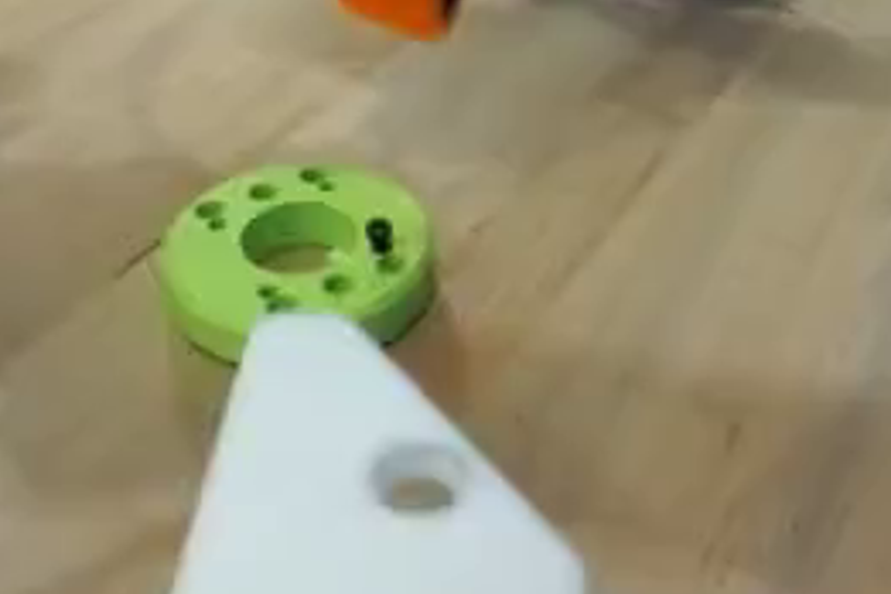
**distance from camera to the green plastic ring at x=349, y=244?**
425 mm

